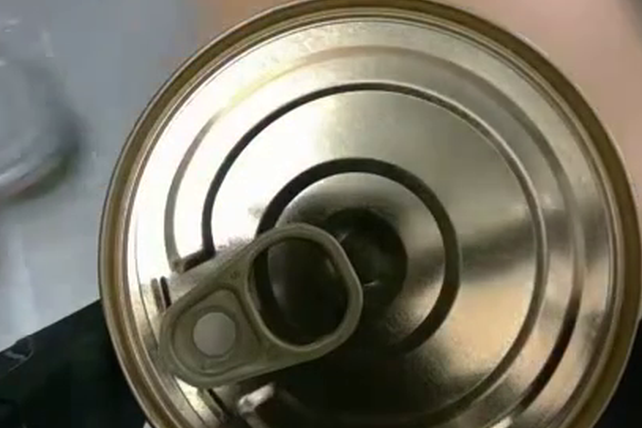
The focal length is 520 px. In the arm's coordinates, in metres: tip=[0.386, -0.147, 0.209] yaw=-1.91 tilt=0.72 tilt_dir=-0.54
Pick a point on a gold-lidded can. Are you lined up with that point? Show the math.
Gold-lidded can: pixel (369, 247)
Spot straight below the gripper: (373, 303)
Offset right in the picture ≈ -0.005 m
Offset up in the picture ≈ 0.007 m
Picture right, in the arm's axes = (cos(yaw), sin(yaw)) = (cos(-1.91), sin(-1.91)) = (-0.333, -0.943)
Picture up, in the arm's axes = (-sin(yaw), cos(yaw)) = (0.943, -0.333)
Move = offset right × picture right + offset up × picture up = -0.005 × (-0.333, -0.943) + 0.007 × (0.943, -0.333) = (0.008, 0.002) m
New position = tip + move = (0.386, -0.147) + (0.008, 0.002) = (0.394, -0.145) m
Distance to move = √(0.008² + 0.002²) = 0.008 m
Lined up (within 0.02 m)? 0.008 < 0.02, so yes
